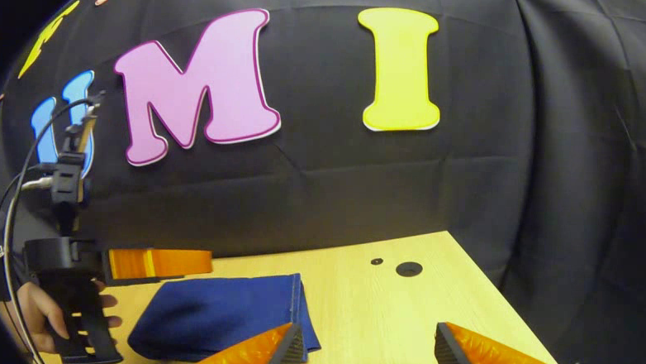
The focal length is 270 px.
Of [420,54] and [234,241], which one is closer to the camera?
[420,54]

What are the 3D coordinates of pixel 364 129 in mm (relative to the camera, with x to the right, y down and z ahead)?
(76, -113, 487)

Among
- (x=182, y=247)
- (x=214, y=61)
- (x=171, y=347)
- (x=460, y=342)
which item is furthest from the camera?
(x=182, y=247)

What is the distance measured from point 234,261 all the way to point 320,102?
0.47m

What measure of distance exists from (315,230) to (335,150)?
0.692 ft

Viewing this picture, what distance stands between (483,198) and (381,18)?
51.1cm

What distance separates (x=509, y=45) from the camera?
1.386 feet

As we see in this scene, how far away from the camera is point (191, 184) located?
520 mm

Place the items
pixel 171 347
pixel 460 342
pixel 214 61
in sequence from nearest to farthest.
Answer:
pixel 460 342, pixel 171 347, pixel 214 61

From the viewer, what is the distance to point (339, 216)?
564 mm

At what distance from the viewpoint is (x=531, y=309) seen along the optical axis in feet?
1.52

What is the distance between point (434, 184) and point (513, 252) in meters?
0.36

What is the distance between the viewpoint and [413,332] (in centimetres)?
32.1

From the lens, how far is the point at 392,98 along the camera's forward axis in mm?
466

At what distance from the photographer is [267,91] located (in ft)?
1.49

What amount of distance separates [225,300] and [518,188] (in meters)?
0.72

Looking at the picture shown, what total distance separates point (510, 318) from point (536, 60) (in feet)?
2.14

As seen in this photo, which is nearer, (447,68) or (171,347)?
(171,347)

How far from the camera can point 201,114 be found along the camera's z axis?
1.509 feet

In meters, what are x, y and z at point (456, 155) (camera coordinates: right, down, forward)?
(0.281, -0.070, 0.511)

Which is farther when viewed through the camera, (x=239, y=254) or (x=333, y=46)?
(x=239, y=254)

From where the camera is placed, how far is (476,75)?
17.76 inches

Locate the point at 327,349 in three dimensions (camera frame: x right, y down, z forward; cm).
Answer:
(-0.2, 27.8, 31.9)
